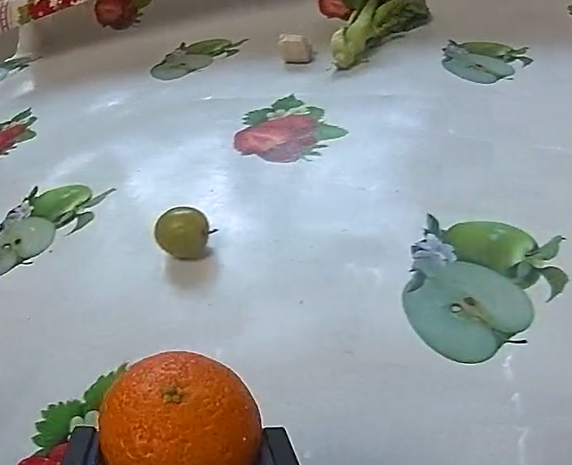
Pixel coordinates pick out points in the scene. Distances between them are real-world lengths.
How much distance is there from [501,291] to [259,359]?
114mm

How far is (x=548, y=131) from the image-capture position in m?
0.333

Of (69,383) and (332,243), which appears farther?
(332,243)

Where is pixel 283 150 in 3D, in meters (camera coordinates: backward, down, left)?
(-0.346, -0.051, 0.001)

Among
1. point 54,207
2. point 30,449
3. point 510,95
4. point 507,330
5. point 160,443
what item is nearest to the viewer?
point 160,443

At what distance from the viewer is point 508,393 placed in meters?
0.196

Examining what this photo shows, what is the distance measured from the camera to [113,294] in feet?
0.871

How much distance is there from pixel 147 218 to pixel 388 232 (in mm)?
137

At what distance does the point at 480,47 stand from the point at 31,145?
393mm

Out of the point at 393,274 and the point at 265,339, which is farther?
the point at 393,274

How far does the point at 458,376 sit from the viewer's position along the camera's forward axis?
20.6 centimetres

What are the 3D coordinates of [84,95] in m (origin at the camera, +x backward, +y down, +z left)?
(-0.485, -0.134, 0.184)

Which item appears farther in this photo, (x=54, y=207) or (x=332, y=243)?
(x=54, y=207)

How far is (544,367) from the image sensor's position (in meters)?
0.203

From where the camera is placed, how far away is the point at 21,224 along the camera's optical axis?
33.5 centimetres

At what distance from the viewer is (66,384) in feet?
0.737

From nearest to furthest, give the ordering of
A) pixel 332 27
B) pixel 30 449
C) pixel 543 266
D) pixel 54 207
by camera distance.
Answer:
1. pixel 30 449
2. pixel 543 266
3. pixel 54 207
4. pixel 332 27

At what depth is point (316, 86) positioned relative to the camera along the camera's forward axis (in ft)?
1.362

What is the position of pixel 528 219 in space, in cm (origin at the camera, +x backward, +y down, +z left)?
(-27.1, -1.0, -12.9)

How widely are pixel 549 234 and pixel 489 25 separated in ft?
0.971

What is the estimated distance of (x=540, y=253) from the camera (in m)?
0.252

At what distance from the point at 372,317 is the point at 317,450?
66 millimetres

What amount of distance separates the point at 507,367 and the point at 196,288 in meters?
0.148
